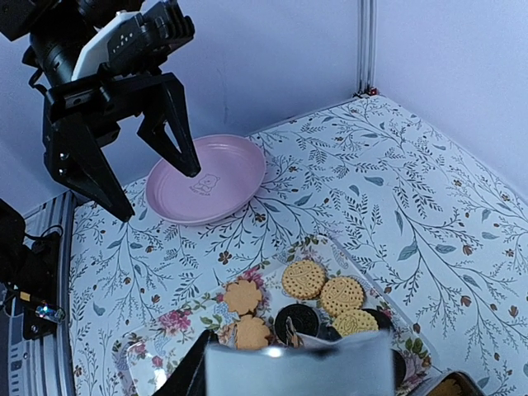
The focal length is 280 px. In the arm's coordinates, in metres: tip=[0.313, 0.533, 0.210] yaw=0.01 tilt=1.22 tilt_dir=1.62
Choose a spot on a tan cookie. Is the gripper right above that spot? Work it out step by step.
Tan cookie: pixel (303, 276)
Spot straight below the gripper: (294, 388)
Offset right in the image ~ 0.018 m
Offset up in the image ~ 0.121 m
Image right, in the arm's axes = (cos(yaw), sin(yaw)) = (cos(0.01), sin(0.01)) = (1.000, 0.010)
Image up, in the arm's axes = (-sin(yaw), cos(yaw)) = (-0.010, 1.000)
Move = offset right * image right + offset up * image up = 0.018 * (1.000, 0.010) + 0.121 * (-0.010, 1.000) = (0.017, 0.121) m
Goal = tip + move = (0.313, 0.533) + (0.017, 0.121) = (0.330, 0.654) m
Length of the move = sqrt(0.017**2 + 0.121**2) = 0.122 m
Lined up (within 0.02 m)? 0.122 >= 0.02, so no
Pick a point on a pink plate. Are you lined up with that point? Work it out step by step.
Pink plate: pixel (229, 179)
Spot straight below the gripper: (294, 388)
Offset right in the image ~ -0.079 m
Offset up in the image ~ 0.304 m
Image right, in the arm's axes = (cos(yaw), sin(yaw)) = (cos(0.01), sin(0.01)) = (1.000, 0.010)
Image up, in the arm's axes = (-sin(yaw), cos(yaw)) = (-0.010, 1.000)
Move = offset right * image right + offset up * image up = -0.079 * (1.000, 0.010) + 0.304 * (-0.010, 1.000) = (-0.082, 0.303) m
Goal = tip + move = (0.313, 0.533) + (-0.082, 0.303) = (0.231, 0.836) m
Length of the move = sqrt((-0.082)**2 + 0.303**2) = 0.314 m
Lined up (within 0.02 m)? 0.314 >= 0.02, so no
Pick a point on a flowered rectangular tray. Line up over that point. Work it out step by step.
Flowered rectangular tray: pixel (149, 352)
Spot straight below the gripper: (294, 388)
Offset right in the image ~ -0.161 m
Offset up in the image ~ 0.036 m
Image right, in the arm's axes = (cos(yaw), sin(yaw)) = (cos(0.01), sin(0.01)) = (1.000, 0.010)
Image up, in the arm's axes = (-sin(yaw), cos(yaw)) = (-0.010, 1.000)
Move = offset right * image right + offset up * image up = -0.161 * (1.000, 0.010) + 0.036 * (-0.010, 1.000) = (-0.161, 0.034) m
Goal = tip + move = (0.313, 0.533) + (-0.161, 0.034) = (0.152, 0.567) m
Length of the move = sqrt((-0.161)**2 + 0.034**2) = 0.165 m
Already lined up (within 0.02 m)? 0.165 >= 0.02, so no
